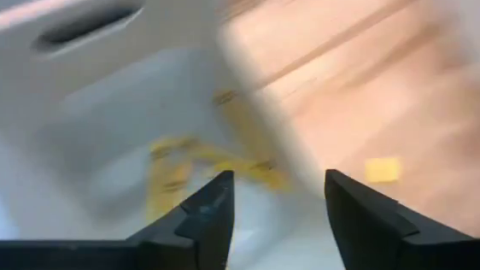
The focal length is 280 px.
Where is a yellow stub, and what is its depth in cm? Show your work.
Position in the image: (383, 167)
Edges: (383, 158), (383, 182)
Apparent size = 182 − 158 = 24 px
Actual size ≈ 2.2 cm
Distance = focal length × actual size ÷ apparent size = 280 × 2.2 ÷ 24 = 25.7 cm
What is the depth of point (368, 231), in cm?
7.3
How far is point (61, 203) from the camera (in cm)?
17.6
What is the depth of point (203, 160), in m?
0.208
